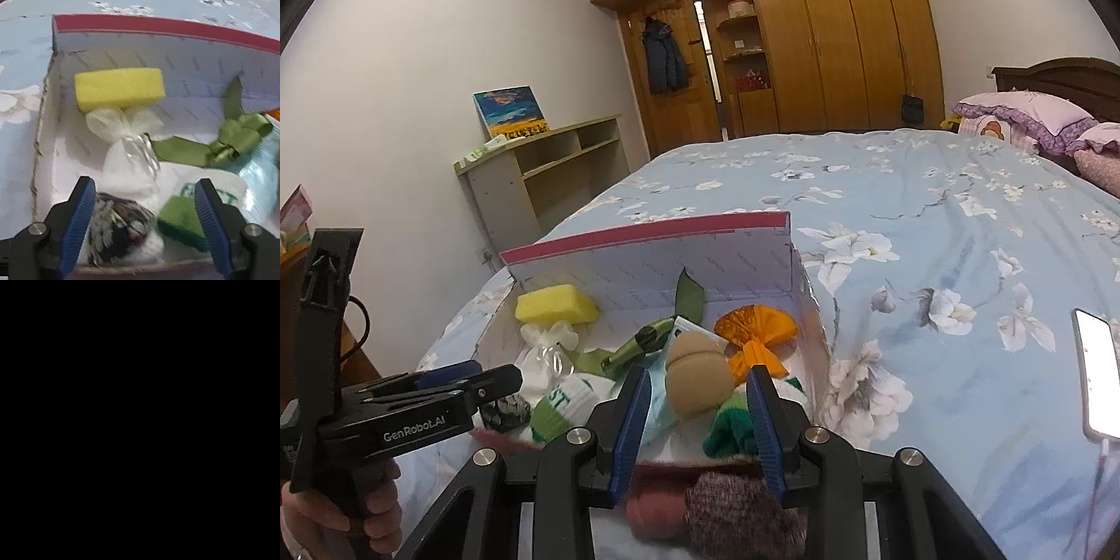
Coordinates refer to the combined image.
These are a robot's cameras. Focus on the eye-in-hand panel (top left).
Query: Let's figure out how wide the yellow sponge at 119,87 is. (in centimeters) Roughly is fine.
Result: 3 centimeters
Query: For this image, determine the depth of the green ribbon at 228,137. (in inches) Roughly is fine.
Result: 8 inches
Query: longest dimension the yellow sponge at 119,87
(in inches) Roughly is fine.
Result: 3 inches
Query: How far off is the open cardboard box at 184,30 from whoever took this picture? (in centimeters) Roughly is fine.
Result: 19 centimeters
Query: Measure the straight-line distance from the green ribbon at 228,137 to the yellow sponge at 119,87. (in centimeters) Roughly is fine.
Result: 10 centimeters
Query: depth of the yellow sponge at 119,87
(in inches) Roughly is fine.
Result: 7 inches
